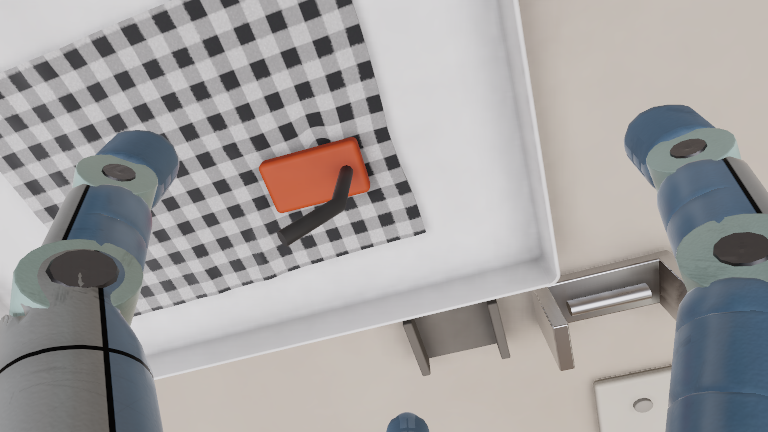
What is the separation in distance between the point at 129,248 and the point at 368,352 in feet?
1.439

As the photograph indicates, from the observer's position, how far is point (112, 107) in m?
0.350

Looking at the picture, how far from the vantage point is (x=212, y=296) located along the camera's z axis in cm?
44.7

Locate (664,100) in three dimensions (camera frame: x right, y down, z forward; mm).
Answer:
(240, -99, 348)

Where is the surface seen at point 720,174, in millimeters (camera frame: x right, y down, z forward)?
(65, -8, 78)

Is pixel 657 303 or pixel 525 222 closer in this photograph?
pixel 525 222

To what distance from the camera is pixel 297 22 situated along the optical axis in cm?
31.7

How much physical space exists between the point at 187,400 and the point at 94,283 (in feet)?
1.833

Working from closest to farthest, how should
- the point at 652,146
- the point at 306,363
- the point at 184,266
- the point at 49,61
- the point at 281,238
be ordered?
the point at 652,146, the point at 281,238, the point at 49,61, the point at 184,266, the point at 306,363

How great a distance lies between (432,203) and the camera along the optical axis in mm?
391

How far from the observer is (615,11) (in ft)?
1.043

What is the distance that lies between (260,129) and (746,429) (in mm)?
357

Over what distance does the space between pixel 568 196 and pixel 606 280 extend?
4.11 inches

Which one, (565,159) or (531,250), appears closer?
(565,159)

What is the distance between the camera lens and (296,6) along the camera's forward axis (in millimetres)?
313

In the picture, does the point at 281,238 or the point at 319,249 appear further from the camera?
the point at 319,249

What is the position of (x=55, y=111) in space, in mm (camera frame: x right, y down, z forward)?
(-284, -90, 352)

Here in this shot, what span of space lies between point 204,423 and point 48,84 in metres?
0.446

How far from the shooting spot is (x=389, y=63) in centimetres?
33.4

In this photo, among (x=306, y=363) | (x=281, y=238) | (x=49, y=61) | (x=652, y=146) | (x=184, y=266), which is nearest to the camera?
(x=652, y=146)

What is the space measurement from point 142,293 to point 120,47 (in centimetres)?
25.3

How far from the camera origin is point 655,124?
3.98 inches

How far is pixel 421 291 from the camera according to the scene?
0.425 m
